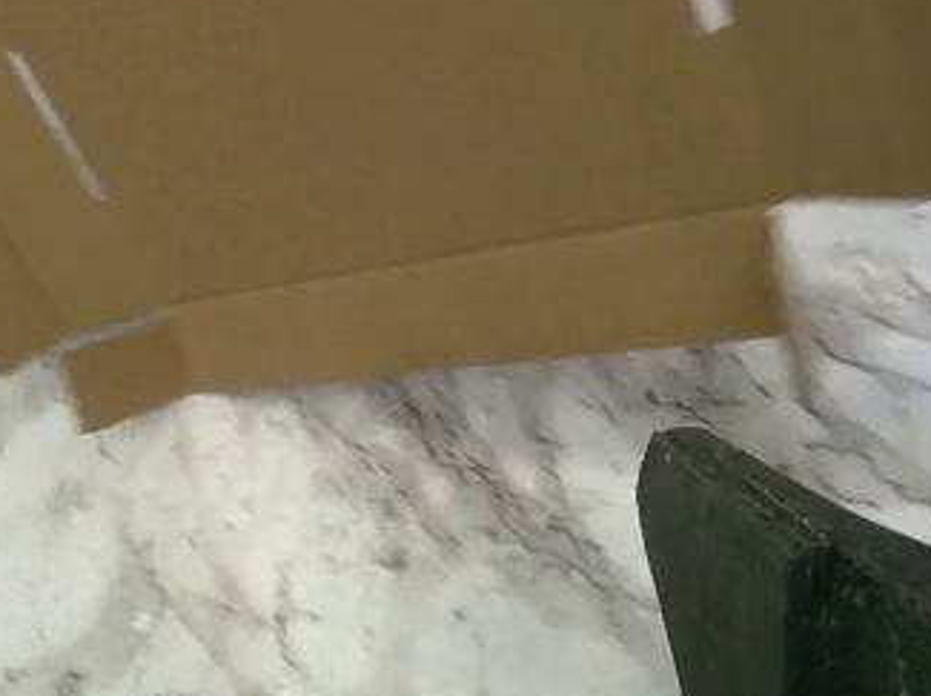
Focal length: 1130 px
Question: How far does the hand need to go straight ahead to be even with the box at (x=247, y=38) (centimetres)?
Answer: about 14.5 centimetres

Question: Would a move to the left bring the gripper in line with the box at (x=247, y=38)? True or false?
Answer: true

